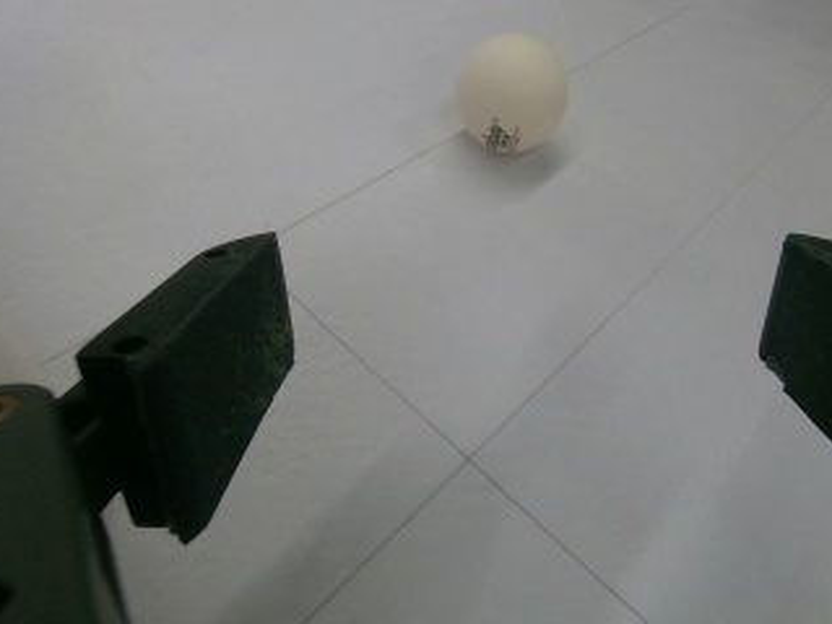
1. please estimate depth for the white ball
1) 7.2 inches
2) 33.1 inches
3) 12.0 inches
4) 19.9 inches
1
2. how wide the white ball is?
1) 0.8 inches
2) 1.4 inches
2
